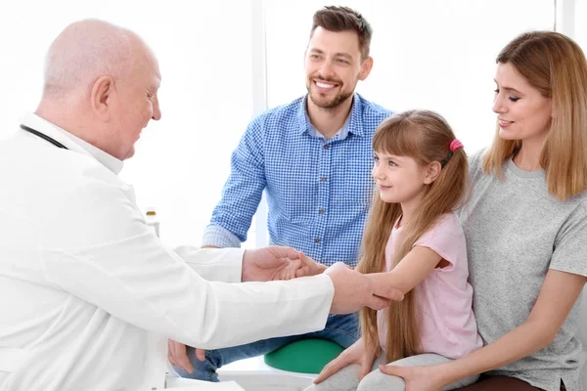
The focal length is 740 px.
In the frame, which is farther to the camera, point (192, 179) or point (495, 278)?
point (192, 179)

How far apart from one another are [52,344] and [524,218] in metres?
1.19

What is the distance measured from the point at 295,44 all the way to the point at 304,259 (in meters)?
1.83

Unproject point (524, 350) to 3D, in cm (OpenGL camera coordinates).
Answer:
(58, -39, -186)

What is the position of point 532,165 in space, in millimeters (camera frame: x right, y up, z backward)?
(639, 80, -1988)

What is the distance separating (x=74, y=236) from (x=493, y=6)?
2.86 metres

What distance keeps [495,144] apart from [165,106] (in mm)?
2116

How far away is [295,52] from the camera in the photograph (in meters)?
3.75

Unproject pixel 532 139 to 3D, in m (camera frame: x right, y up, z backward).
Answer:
(0.64, 0.15, -1.98)

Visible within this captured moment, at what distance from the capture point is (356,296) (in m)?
1.81

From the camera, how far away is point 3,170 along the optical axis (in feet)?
5.03

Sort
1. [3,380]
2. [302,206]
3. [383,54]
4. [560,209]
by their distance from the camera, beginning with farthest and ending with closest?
1. [383,54]
2. [302,206]
3. [560,209]
4. [3,380]

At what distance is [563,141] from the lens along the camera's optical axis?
187 centimetres

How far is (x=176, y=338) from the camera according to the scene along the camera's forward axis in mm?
1579

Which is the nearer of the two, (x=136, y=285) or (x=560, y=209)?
(x=136, y=285)

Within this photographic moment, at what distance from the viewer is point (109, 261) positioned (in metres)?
1.49

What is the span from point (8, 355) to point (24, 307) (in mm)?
99

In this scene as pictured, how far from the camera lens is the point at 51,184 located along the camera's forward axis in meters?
1.49

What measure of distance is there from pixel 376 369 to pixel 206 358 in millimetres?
675

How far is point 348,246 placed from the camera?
2.74 m

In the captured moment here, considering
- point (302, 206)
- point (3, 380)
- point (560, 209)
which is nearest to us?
point (3, 380)

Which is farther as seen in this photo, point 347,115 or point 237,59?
point 237,59

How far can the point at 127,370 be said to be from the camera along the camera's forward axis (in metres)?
1.62
